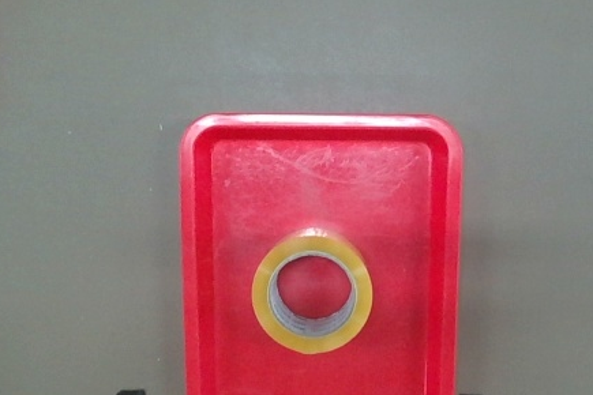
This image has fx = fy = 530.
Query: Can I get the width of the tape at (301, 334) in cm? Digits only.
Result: 11.4
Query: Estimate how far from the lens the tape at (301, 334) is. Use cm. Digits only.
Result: 49.5
